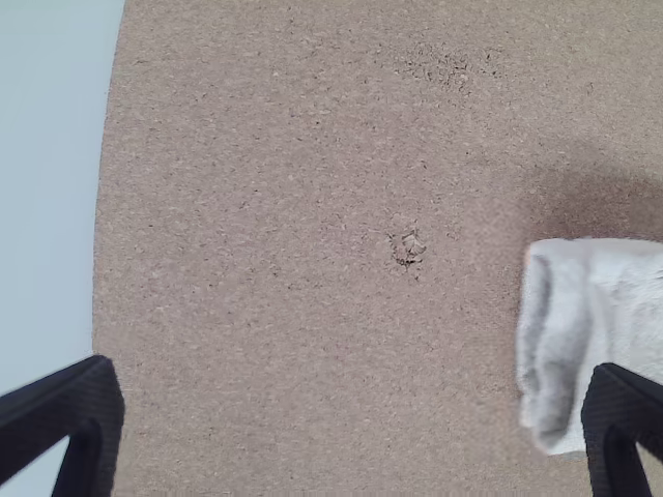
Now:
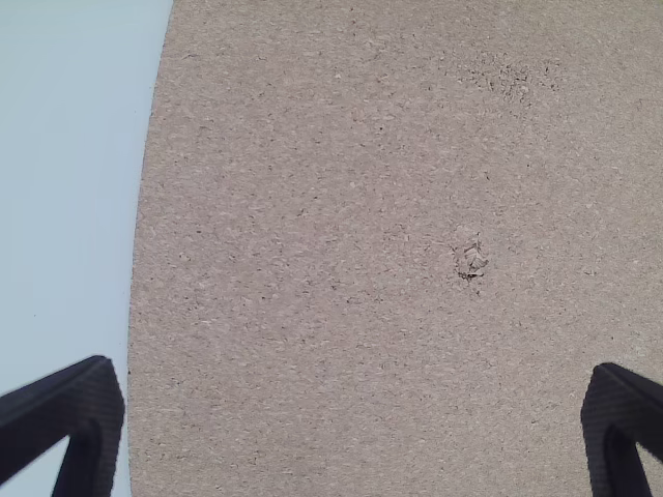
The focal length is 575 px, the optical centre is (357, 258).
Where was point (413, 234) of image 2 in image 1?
[350, 223]
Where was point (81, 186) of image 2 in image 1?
[47, 187]
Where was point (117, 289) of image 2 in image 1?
[82, 280]
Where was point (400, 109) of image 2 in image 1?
[336, 103]
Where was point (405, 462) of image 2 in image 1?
[351, 440]
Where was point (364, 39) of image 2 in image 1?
[301, 37]
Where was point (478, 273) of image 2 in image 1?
[416, 259]
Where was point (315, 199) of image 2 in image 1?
[256, 192]
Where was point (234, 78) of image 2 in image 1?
[180, 80]
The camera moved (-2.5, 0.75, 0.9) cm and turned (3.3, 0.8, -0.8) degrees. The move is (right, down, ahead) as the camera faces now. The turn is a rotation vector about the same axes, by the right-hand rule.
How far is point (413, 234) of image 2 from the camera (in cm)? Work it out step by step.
Match in image 1: (350, 223)
Lens distortion: small
Without the rotation = (350, 223) rotated by (-3.3, -0.8, 0.8) degrees = (342, 256)
Disparity in x = 342 - 413 = -71 px
Pixels from centre = 342 - 357 = -15 px
Depth = (focal length * move right - pixels from centre * move ahead) / disparity = (575 * (-2.5) - (-15) * 0.9) / (-71) = (-1437.5 - (-13.5)) / (-71) = -1424 / (-71) = 20.1 cm
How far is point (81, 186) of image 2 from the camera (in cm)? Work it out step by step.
Match in image 1: (47, 187)
Lens distortion: too large to triangulate
Estimated depth ≈ 18.7 cm
